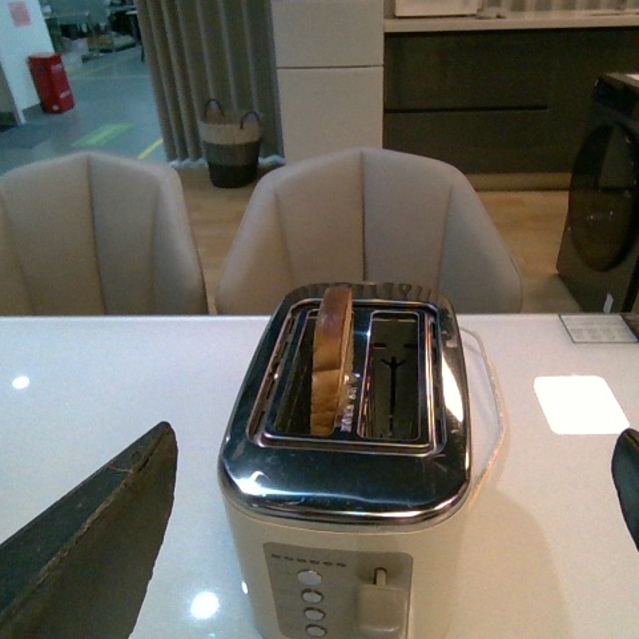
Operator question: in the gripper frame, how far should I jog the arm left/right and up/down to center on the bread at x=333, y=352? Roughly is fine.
left: 0.02 meters, down: 0.12 meters
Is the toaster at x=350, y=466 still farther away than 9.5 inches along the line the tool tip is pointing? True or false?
false
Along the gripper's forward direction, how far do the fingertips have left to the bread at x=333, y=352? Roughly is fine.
0.22 meters
